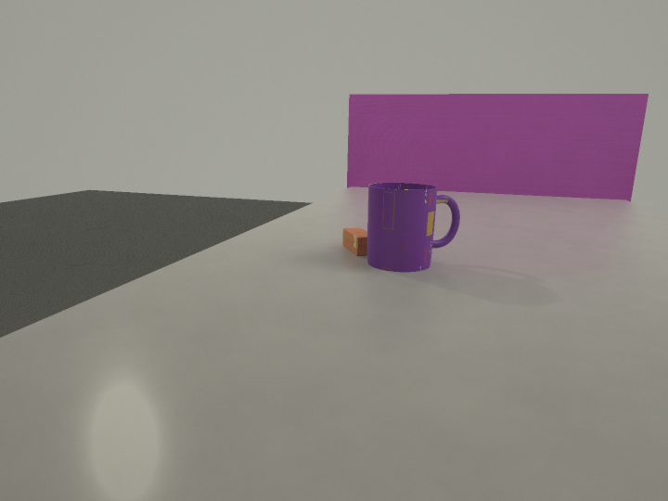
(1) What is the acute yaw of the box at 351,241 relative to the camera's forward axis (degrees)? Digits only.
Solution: 17
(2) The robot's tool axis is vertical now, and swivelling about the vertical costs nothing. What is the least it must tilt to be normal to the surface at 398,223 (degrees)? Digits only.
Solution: 89
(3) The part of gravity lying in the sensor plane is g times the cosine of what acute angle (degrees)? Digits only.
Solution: 14
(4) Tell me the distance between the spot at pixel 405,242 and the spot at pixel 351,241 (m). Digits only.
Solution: 0.113
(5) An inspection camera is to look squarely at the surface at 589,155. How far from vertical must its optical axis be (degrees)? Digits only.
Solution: 90
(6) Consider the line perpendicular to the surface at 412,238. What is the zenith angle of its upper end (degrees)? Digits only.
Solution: 88
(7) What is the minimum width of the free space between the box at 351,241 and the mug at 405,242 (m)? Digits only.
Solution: 0.006
